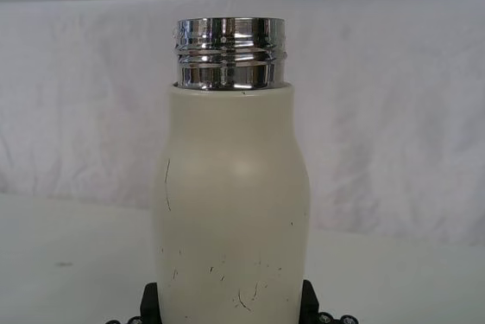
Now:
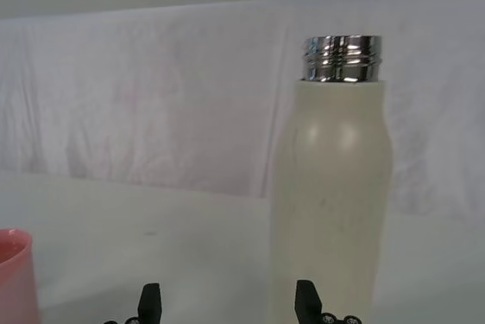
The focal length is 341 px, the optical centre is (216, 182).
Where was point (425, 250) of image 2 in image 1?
[369, 275]
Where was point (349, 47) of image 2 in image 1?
[235, 36]
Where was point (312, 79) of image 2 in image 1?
[189, 84]
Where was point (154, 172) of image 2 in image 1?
[83, 185]
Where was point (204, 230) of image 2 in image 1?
[127, 256]
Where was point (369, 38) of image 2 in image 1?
[265, 21]
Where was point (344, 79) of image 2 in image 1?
[234, 85]
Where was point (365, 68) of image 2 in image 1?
[262, 68]
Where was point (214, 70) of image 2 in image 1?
[147, 72]
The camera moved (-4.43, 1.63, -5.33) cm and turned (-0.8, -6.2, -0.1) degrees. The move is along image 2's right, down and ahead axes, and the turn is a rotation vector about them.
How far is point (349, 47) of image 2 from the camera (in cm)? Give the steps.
In image 1: (235, 36)
Lens distortion: small
Corrected for the turn = (235, 36) rotated by (0.8, 6.2, 0.1) degrees = (273, 29)
Disparity in x = 273 - 349 = -76 px
Pixels from centre = 273 - 216 = 57 px
Depth = (focal length * move right - pixels from centre * move ahead) / disparity = (341 * (-4.43) - 57 * (-5.33)) / (-76) = (-1510.63 - (-303.81)) / (-76) = -1206.82 / (-76) = 15.9 cm
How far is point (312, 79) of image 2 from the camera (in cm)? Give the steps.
In image 1: (189, 84)
Lens distortion: small
Corrected for the turn = (189, 84) rotated by (0.8, 6.2, 0.1) degrees = (226, 79)
Disparity in x = 226 - 312 = -86 px
Pixels from centre = 226 - 216 = 10 px
Depth = (focal length * move right - pixels from centre * move ahead) / disparity = (341 * (-4.43) - 10 * (-5.33)) / (-86) = (-1510.63 - (-53.3)) / (-86) = -1457.33 / (-86) = 16.9 cm
